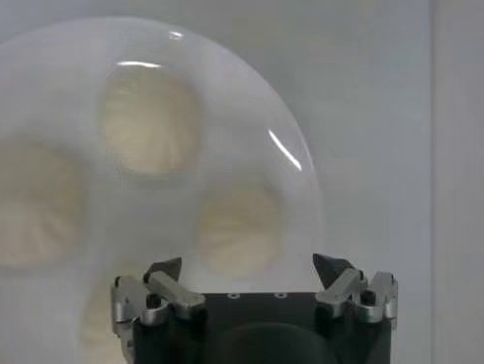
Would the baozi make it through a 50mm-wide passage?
No.
